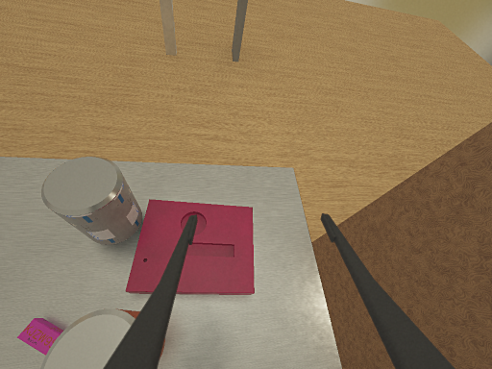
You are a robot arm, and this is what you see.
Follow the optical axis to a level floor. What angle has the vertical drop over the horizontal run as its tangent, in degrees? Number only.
57
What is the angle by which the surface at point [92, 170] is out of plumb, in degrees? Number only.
90
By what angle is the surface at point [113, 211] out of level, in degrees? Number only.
90
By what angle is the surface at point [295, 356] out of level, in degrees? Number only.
0
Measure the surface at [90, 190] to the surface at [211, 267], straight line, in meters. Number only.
0.167
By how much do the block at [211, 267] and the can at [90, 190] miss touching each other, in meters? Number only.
0.009
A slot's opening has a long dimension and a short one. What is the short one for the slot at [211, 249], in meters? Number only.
0.018
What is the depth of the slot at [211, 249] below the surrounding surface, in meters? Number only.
0.007
